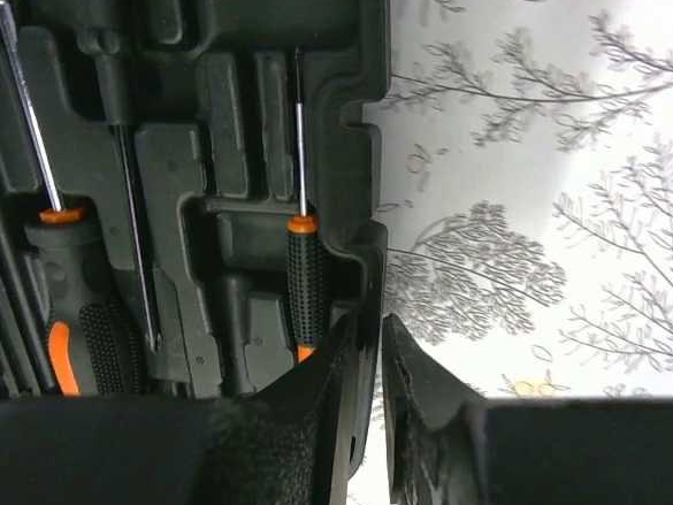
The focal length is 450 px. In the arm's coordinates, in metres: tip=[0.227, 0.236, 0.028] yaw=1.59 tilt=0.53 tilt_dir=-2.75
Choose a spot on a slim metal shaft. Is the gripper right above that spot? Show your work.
Slim metal shaft: at (58, 206)
Going straight down, the gripper lands at: (384, 293)
Error right in the picture ≈ -0.110 m
Error up in the picture ≈ 0.036 m
Picture right, in the arm's axes = (cos(yaw), sin(yaw)) = (cos(1.59), sin(1.59)) = (-0.019, 1.000)
Picture up, in the arm's axes = (-sin(yaw), cos(yaw)) = (-1.000, -0.019)
Move = error right × picture right + error up × picture up = -0.110 × (-0.019, 1.000) + 0.036 × (-1.000, -0.019) = (-0.034, -0.111) m
New position = tip + move = (0.227, 0.236) + (-0.034, -0.111) = (0.193, 0.125) m
Length of the move = √((-0.034)² + (-0.111)²) = 0.116 m
Lined up (within 0.02 m)? 0.116 ≥ 0.02, so no
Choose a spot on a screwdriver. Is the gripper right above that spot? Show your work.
Screwdriver: at (93, 343)
Going straight down, the gripper lands at: (384, 293)
Error right in the picture ≈ -0.103 m
Error up in the picture ≈ -0.014 m
Picture right, in the arm's axes = (cos(yaw), sin(yaw)) = (cos(1.59), sin(1.59)) = (-0.019, 1.000)
Picture up, in the arm's axes = (-sin(yaw), cos(yaw)) = (-1.000, -0.019)
Move = error right × picture right + error up × picture up = -0.103 × (-0.019, 1.000) + (-0.014) × (-1.000, -0.019) = (0.016, -0.103) m
New position = tip + move = (0.227, 0.236) + (0.016, -0.103) = (0.243, 0.133) m
Length of the move = √(0.016² + (-0.103)²) = 0.104 m
Lined up (within 0.02 m)? 0.104 ≥ 0.02, so no
